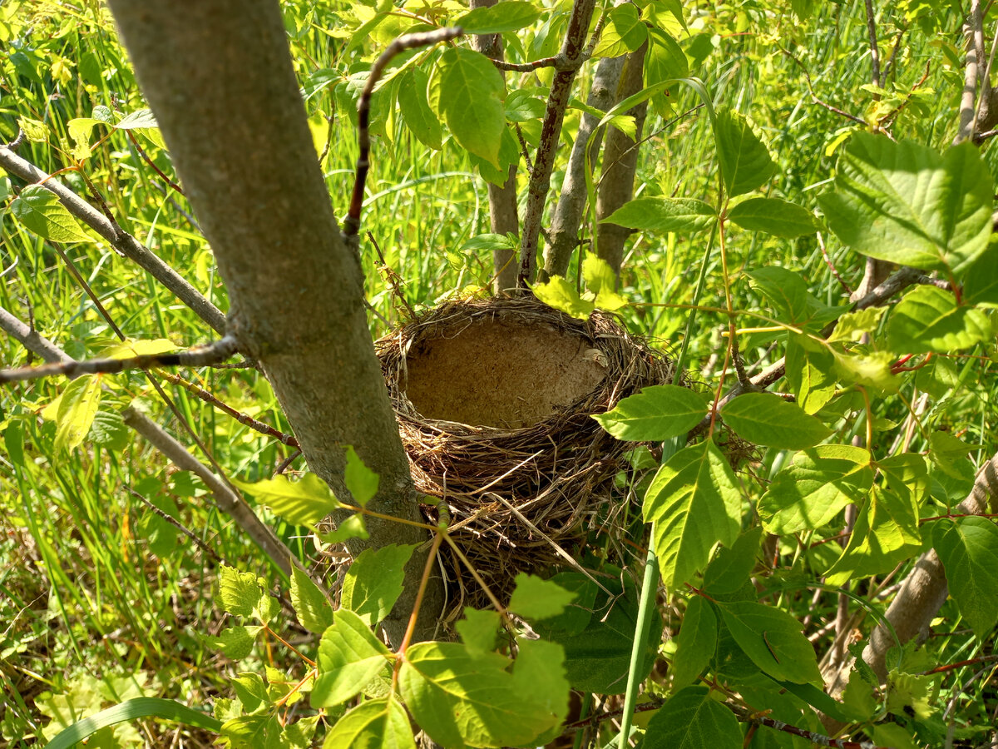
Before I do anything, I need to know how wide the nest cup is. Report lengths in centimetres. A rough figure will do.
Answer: approximately 12 cm
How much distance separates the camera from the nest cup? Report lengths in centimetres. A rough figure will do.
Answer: approximately 39 cm
